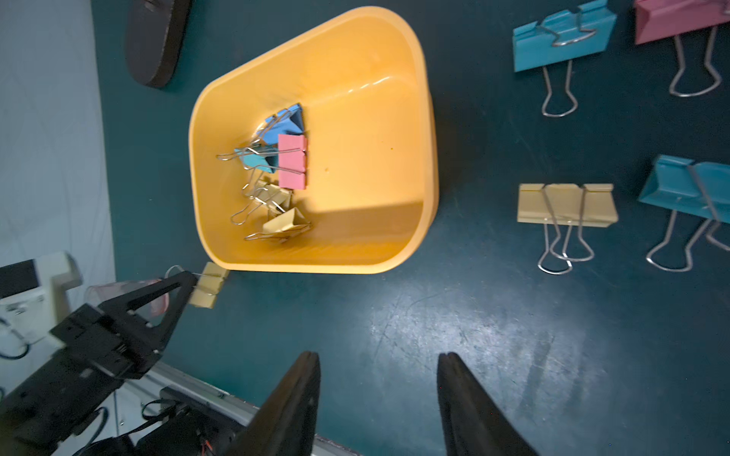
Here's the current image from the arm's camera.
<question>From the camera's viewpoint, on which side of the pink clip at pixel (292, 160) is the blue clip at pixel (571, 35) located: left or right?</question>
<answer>right</answer>
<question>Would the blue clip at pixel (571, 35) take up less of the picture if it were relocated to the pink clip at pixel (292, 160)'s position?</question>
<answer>yes</answer>
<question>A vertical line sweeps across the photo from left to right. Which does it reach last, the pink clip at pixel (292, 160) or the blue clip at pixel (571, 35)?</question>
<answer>the blue clip</answer>
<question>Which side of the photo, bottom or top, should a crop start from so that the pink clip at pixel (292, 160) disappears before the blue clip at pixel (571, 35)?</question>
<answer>bottom</answer>
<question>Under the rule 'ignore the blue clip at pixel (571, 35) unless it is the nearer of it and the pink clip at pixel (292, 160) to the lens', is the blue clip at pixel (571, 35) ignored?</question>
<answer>no</answer>
